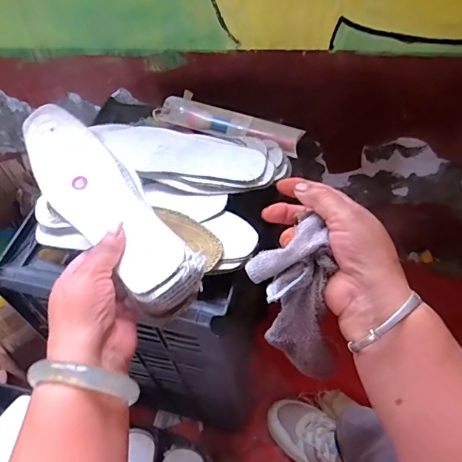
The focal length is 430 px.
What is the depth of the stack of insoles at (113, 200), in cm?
38.5
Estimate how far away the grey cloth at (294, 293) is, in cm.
35.6
